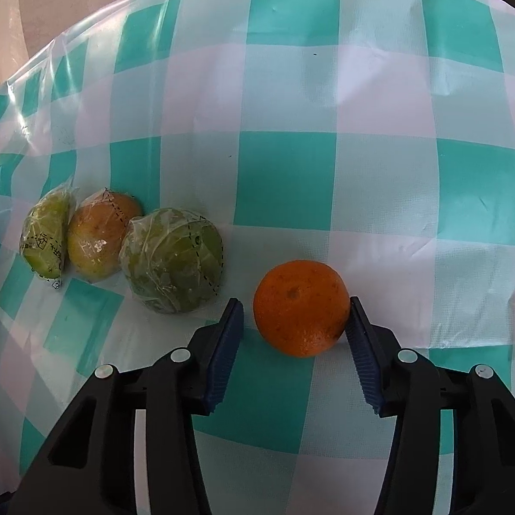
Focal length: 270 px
Okay, the yellow-green fruit at <98, 225> versus the small orange at <302, 297>: which one's closer to the camera?

The small orange is nearer the lens.

From this photo, how wide is the small orange at <302, 297> (millimeters)? A rough figure will do.

It's about 39 mm across.

In the actual world, the yellow-green fruit at <98, 225> is how far from the small orange at <302, 297> (millimeters)? A rough figure will do.

I'd say 130 mm.

